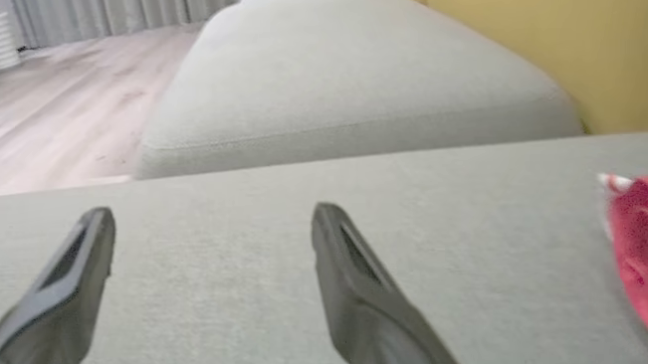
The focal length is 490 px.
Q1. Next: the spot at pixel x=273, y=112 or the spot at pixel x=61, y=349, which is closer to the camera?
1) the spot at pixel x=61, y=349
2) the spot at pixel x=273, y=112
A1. 1)

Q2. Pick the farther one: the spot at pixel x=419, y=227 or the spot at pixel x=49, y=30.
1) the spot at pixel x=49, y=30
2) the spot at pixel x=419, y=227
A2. 1)

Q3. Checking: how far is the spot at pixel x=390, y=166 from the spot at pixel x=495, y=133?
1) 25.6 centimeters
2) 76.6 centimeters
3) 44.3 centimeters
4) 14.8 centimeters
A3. 1)

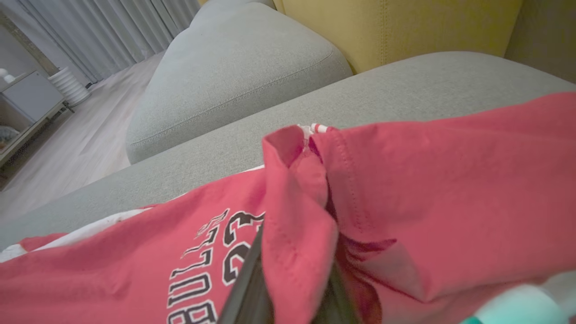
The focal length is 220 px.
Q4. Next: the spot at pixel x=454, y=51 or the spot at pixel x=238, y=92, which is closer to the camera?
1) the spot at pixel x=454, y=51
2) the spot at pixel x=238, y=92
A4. 1)

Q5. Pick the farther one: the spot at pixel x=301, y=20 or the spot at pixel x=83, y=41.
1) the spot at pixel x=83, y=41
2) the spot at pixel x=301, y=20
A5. 1)

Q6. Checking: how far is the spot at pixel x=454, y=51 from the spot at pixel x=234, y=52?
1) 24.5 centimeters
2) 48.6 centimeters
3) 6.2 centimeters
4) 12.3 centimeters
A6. 2)

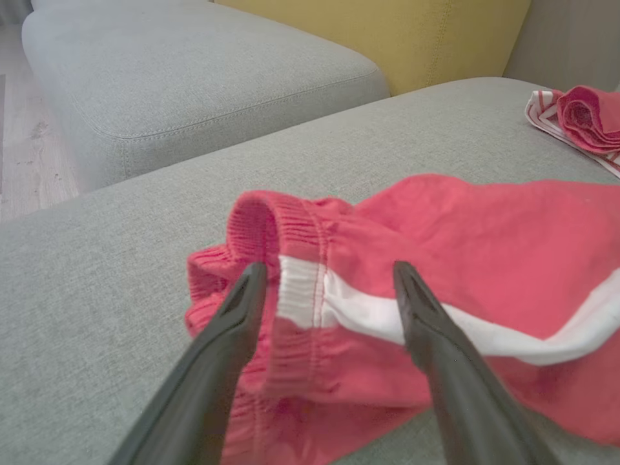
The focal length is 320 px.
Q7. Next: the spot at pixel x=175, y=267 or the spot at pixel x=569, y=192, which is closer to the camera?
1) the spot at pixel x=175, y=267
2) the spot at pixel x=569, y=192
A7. 2)

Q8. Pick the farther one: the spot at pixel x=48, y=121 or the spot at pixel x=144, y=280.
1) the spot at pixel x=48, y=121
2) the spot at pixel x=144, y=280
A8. 1)

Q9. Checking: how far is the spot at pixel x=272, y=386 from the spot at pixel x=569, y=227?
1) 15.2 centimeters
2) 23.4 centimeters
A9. 1)

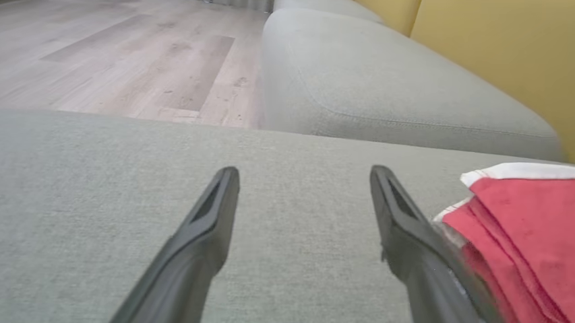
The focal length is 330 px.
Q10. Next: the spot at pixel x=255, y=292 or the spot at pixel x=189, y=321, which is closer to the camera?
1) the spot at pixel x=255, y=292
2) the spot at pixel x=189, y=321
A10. 2)

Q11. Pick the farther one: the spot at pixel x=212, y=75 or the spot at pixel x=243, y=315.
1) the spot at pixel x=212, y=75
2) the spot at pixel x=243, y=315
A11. 1)

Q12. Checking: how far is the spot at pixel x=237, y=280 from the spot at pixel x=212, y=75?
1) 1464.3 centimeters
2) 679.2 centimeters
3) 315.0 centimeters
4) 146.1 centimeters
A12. 4)

